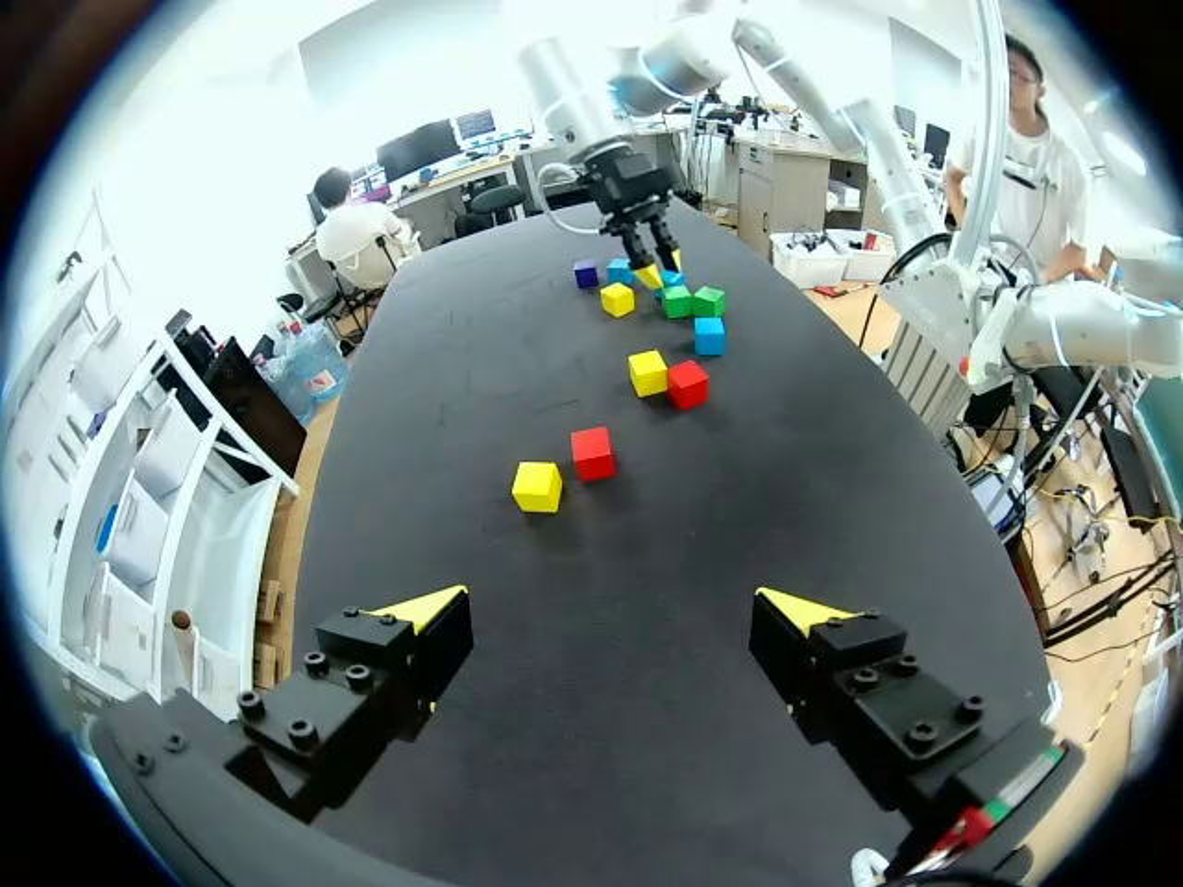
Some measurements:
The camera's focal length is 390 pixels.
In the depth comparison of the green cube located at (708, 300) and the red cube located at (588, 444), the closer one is the red cube.
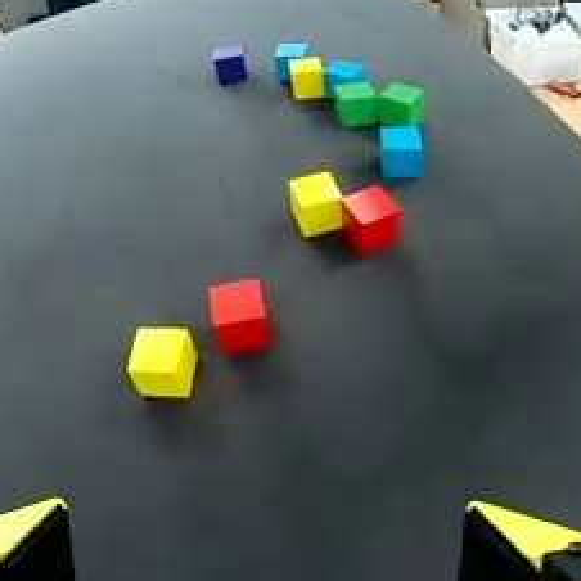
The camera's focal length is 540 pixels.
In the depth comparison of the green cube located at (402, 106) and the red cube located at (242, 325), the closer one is the red cube.
